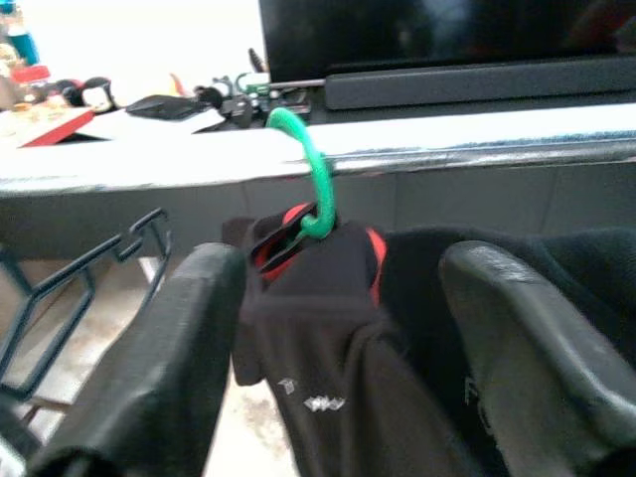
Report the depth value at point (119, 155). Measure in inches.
Approximately 6.6 inches
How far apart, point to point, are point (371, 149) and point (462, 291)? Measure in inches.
Approximately 2.9 inches
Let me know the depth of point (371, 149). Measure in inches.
Approximately 5.8 inches
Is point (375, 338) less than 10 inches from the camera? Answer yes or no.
Yes
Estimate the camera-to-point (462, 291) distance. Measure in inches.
Approximately 3.6 inches
